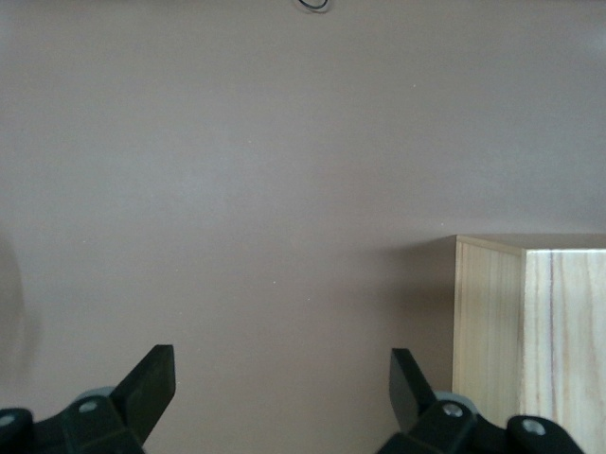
Prompt: Can you tell if the box near <530, 332> is closer to the camera than point <8, 239>?
Response: yes

Prompt: Is point <292, 410> nearer than 100 centimetres to the camera or not?
Response: yes

Prompt: Given 80 centimetres, is point <266, 356> nearer the camera than that?
Response: yes

